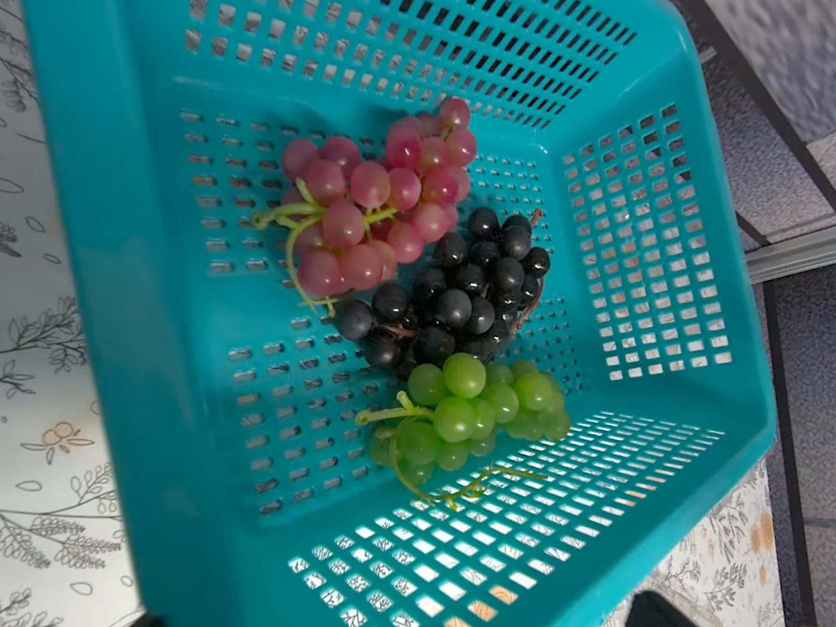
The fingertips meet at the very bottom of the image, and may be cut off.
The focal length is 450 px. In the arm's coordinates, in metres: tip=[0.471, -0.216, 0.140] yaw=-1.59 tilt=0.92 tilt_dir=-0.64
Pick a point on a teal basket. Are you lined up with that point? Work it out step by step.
Teal basket: at (372, 620)
Going straight down, the gripper lands at: (250, 554)
Offset right in the image ≈ 0.021 m
Offset up in the image ≈ -0.014 m
Image right, in the arm's axes = (cos(yaw), sin(yaw)) = (cos(-1.59), sin(-1.59)) = (-0.019, -1.000)
Image up, in the arm's axes = (-sin(yaw), cos(yaw)) = (1.000, -0.019)
Move = offset right × image right + offset up × image up = 0.021 × (-0.019, -1.000) + (-0.014) × (1.000, -0.019) = (-0.014, -0.021) m
Target = tip + move = (0.471, -0.216) + (-0.014, -0.021) = (0.457, -0.237) m
Length of the move = √((-0.014)² + (-0.021)²) = 0.025 m
Lined up (within 0.02 m)? 0.025 ≥ 0.02, so no
